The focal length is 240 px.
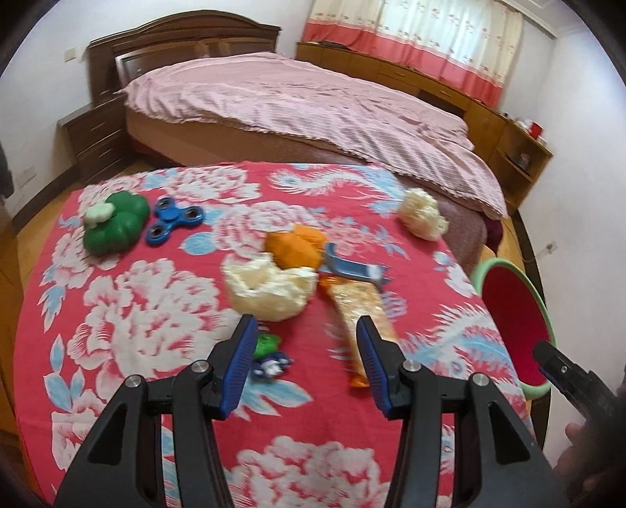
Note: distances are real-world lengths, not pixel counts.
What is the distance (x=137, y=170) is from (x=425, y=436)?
5.473 feet

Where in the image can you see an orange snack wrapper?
[362, 313]

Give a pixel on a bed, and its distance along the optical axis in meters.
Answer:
(297, 105), 0.722 meters

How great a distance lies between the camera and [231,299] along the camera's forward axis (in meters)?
0.15

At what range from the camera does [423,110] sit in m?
1.25

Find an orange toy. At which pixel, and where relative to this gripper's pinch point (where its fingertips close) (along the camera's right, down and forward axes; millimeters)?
[295, 244], offset (-13, -47, 81)

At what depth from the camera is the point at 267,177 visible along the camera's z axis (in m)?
0.32

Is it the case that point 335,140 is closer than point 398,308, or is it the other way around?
point 398,308

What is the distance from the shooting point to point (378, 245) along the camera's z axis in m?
0.27

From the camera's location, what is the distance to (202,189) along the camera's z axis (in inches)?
11.00

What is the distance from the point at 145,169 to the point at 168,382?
155.0 cm

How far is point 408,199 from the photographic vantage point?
0.28 meters

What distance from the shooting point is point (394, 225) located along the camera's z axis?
29.6cm

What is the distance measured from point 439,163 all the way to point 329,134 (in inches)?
13.36

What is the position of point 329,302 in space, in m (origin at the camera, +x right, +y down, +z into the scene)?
(0.017, 0.039, 0.209)

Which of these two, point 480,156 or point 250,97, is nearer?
point 250,97

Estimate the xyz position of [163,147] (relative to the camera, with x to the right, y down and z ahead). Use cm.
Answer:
(-73.6, -55.9, 94.7)

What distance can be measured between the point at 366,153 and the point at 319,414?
65.2 centimetres

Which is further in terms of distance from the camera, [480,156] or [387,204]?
[480,156]

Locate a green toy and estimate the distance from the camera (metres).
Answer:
[115,222], 0.188 metres

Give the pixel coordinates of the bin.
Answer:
(515, 319)

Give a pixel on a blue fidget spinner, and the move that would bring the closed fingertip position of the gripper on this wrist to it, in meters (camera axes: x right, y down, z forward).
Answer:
(172, 218), offset (-0.148, -0.078, 0.095)

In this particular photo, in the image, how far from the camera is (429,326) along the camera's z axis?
20.8 cm
